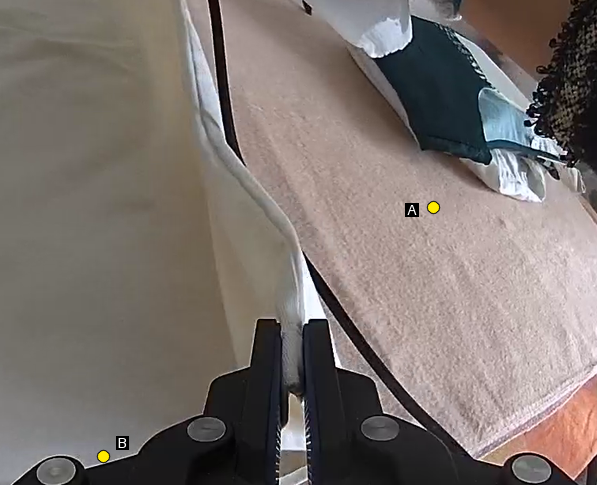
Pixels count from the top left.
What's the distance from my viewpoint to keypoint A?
Around 13.0 inches
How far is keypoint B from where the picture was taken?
Around 4.7 inches
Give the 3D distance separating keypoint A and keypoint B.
Around 10.7 inches
